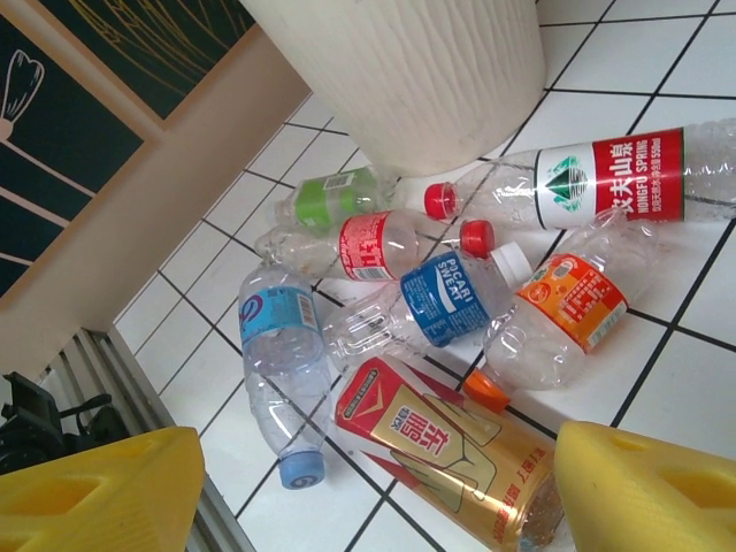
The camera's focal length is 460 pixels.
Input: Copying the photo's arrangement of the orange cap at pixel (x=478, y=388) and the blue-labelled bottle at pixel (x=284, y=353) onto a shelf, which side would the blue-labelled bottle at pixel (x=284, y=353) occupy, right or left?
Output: left
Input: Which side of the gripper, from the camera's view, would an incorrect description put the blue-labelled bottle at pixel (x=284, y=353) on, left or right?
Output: right
